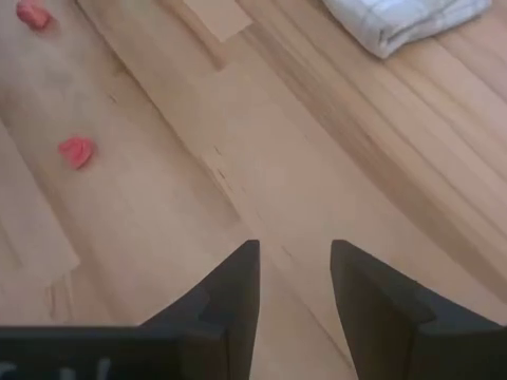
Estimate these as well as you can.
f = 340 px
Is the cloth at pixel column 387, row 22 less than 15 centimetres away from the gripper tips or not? no
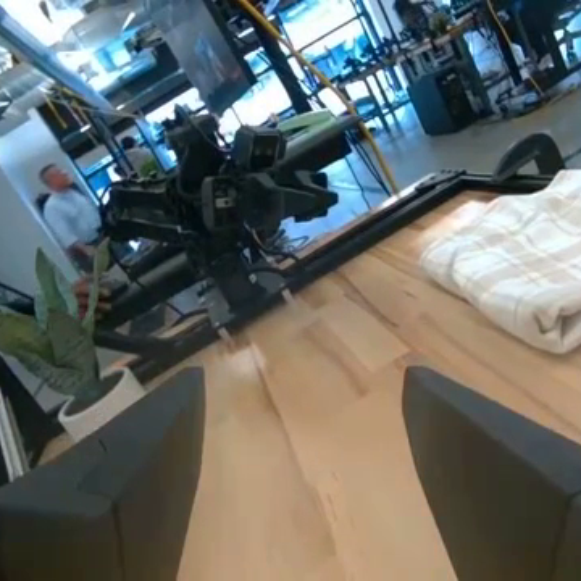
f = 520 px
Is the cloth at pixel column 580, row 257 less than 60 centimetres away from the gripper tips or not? yes
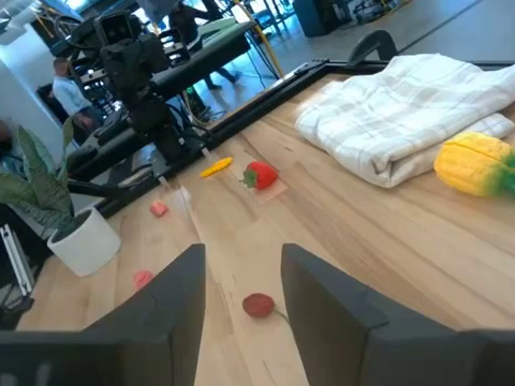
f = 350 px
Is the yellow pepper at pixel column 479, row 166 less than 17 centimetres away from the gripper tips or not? no
